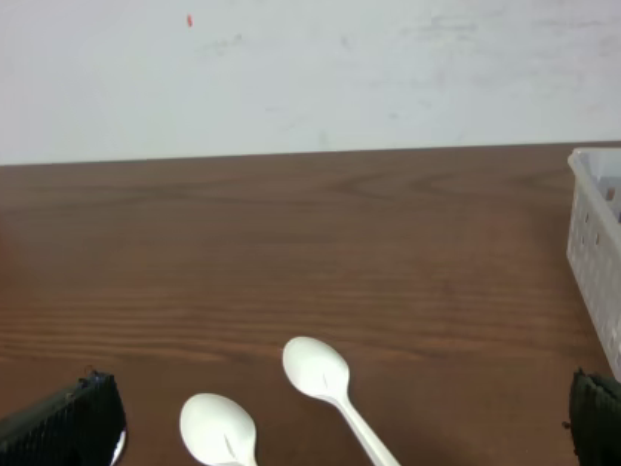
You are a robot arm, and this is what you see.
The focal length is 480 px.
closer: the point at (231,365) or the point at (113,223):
The point at (231,365).
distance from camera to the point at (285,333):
13.6 inches.
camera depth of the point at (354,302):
14.4 inches.
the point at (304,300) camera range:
14.7 inches.
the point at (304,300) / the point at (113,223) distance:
9.7 inches.
